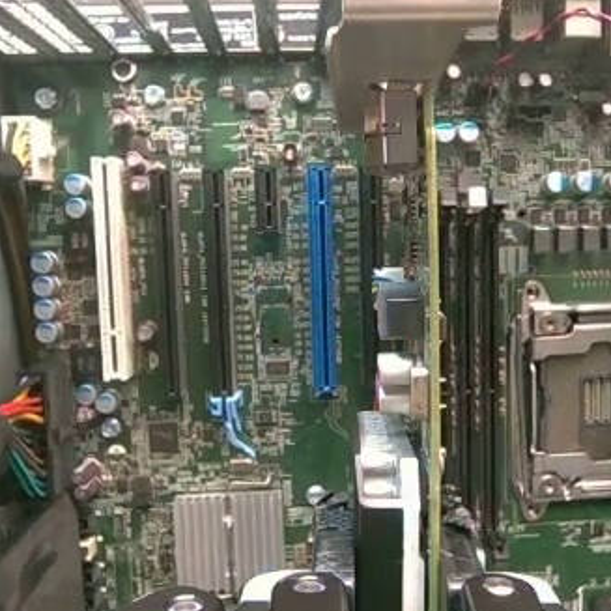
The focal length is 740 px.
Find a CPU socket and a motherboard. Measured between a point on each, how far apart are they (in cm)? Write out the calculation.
CPU socket: pixel (595, 387), depth ≈ 31.2 cm
Motherboard: pixel (217, 240), depth ≈ 29.3 cm
Gap in the image plane ≈ 16.8 cm
Depth gap = 31.2 − 29.3 = 1.9 cm
Total distance = √(gap in the image plane² + depth gap²) = √(16.8² + 1.9²) = 16.9 cm
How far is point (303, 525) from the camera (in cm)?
31.0
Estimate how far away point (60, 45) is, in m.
0.261
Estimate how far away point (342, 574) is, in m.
0.119
